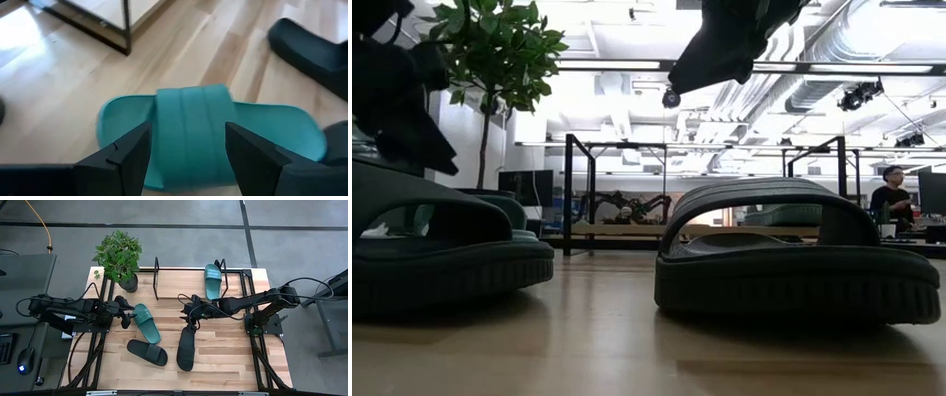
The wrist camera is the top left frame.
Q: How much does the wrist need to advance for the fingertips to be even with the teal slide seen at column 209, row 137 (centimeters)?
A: about 4.7 centimeters
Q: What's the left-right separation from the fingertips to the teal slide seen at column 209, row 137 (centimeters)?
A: right 2.2 centimeters
